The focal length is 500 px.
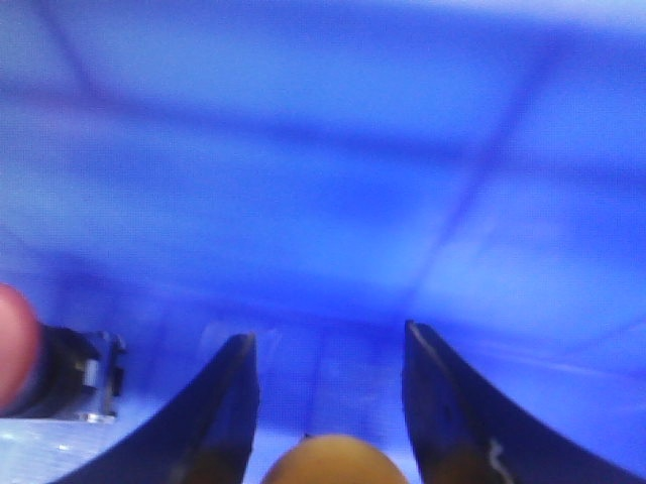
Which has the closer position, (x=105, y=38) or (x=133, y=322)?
(x=105, y=38)

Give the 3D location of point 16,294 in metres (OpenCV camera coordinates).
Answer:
(-0.078, 0.017, 0.129)

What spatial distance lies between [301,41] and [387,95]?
0.016 metres

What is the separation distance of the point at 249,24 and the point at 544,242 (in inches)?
3.15

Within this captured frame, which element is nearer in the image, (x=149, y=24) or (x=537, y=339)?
(x=149, y=24)

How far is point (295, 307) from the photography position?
18.8 cm

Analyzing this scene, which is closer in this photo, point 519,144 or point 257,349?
point 519,144

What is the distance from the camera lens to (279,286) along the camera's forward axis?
170 millimetres

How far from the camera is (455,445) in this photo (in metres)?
0.078

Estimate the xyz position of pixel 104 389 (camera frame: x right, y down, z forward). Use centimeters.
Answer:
(-7.2, 5.3, 16.7)

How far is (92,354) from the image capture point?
16.2cm

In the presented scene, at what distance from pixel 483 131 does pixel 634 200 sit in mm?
34

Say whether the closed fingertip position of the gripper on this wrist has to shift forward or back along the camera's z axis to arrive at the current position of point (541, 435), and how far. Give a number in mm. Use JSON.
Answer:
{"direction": "back", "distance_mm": 45}

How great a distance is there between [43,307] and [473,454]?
0.613ft

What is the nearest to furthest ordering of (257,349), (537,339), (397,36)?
1. (397,36)
2. (537,339)
3. (257,349)

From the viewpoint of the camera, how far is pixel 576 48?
0.218 feet

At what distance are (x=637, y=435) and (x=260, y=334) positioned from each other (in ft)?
0.482

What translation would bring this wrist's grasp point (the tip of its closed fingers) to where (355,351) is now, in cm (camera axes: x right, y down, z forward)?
(1.1, 1.6, 7.9)

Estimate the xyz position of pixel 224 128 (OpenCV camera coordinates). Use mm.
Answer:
(-18, -19, 95)

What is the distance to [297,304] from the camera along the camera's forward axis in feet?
0.603

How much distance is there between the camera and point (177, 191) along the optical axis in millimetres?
120

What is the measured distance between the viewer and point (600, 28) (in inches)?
2.49

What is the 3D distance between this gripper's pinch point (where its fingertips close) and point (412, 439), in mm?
23

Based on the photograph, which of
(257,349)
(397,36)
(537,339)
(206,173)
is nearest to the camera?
(397,36)

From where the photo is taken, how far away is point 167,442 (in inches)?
2.83

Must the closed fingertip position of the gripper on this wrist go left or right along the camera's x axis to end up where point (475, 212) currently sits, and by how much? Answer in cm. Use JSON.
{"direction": "right", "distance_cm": 3.0}

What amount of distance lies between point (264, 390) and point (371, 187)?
115 mm
